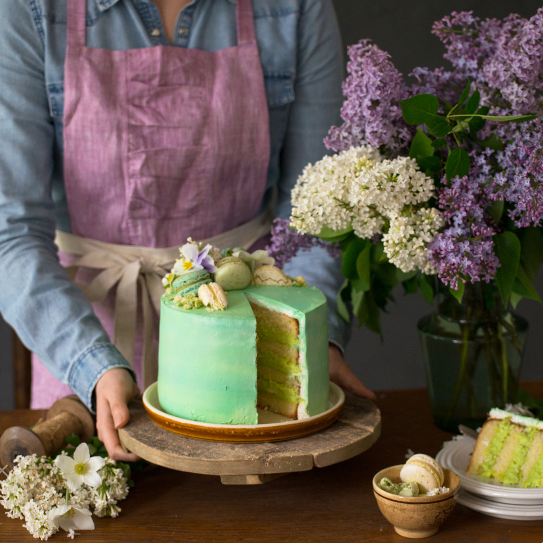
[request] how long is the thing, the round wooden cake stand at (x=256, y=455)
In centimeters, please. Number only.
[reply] 26.0
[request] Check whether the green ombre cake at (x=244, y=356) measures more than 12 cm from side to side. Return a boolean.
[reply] True
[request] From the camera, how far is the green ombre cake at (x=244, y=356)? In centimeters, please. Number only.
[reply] 120.3
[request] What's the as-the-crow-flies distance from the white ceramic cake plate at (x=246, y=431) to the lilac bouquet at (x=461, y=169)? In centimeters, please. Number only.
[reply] 36.0
